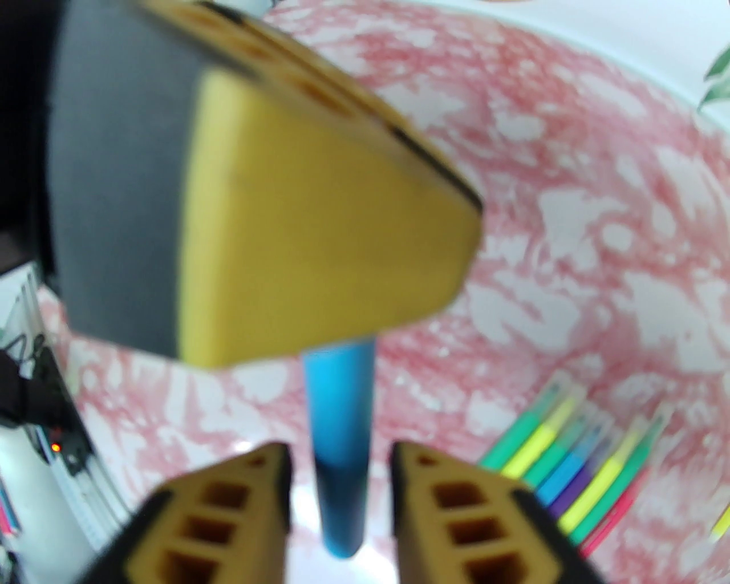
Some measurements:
Operator: closer to camera: pixel (303,272) or the blue pen located at (341,410)? Reply in plain English.
Robot: Of the two, pixel (303,272) and the blue pen located at (341,410), the one nearest the camera is pixel (303,272).
Operator: between pixel (494,451) and pixel (512,91) which is further from camera
Reply in plain English.
Robot: Of pixel (494,451) and pixel (512,91), the more remote from the camera is pixel (512,91).
Operator: What depth would a depth sensor at the camera report for pixel (301,24)? Reply in plain English.
Robot: The scene depth at pixel (301,24) is 48.7 cm.
Operator: How far does the blue pen located at (341,410) sit from pixel (394,34)? Reply in plain English.
Robot: Taking depth into account, pixel (394,34) and the blue pen located at (341,410) are 47.3 cm apart.
Operator: Compare the depth of pixel (394,34) and pixel (528,42). Which is farther? Reply in plain English.
Robot: From the camera's viewpoint, the farther of pixel (394,34) and pixel (528,42) is pixel (394,34).
